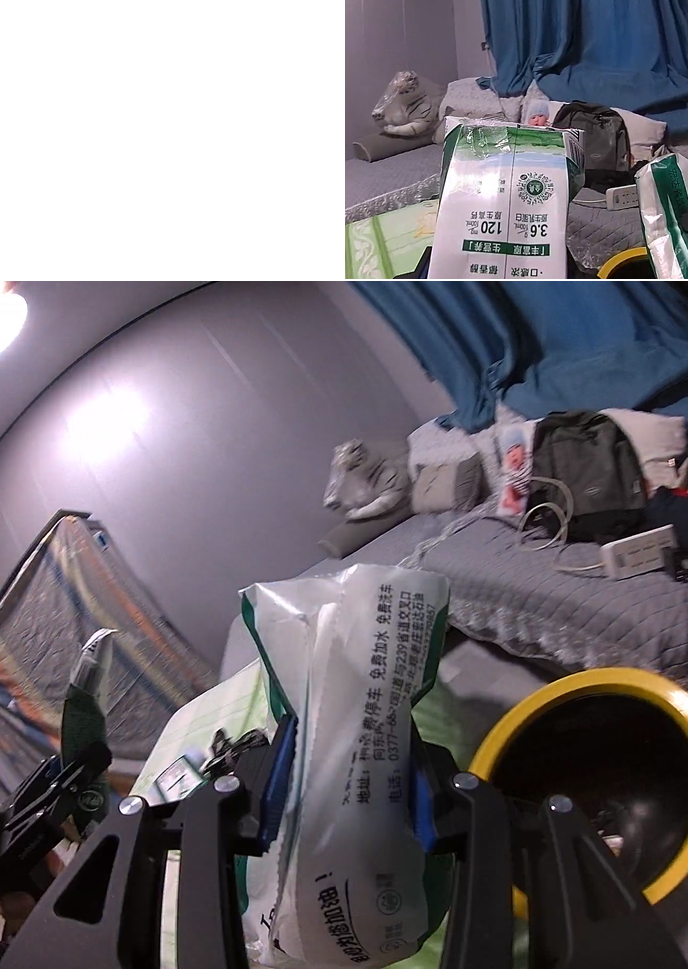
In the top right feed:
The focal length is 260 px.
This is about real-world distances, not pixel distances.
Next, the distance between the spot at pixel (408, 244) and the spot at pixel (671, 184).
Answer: 484 mm
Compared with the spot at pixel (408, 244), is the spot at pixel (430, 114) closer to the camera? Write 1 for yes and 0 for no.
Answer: 0
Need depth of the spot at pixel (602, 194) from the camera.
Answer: 978 mm
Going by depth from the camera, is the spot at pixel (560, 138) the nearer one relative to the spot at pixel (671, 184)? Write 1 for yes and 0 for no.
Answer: 1
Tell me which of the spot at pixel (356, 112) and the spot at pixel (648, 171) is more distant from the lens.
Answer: the spot at pixel (356, 112)
